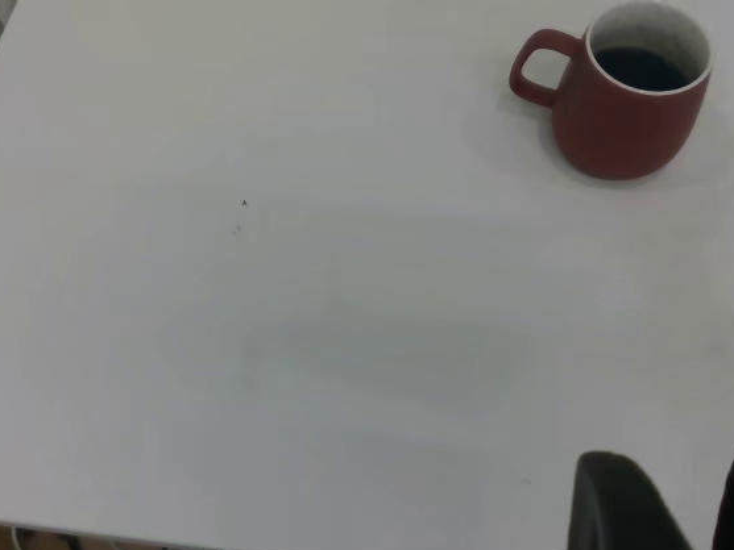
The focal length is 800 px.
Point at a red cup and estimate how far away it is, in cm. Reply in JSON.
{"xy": [618, 130], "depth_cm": 52.4}
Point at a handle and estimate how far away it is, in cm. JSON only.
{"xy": [554, 40], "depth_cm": 54.8}
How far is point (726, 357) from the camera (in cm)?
51.8
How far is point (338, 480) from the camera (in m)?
0.488
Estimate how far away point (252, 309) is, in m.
0.534
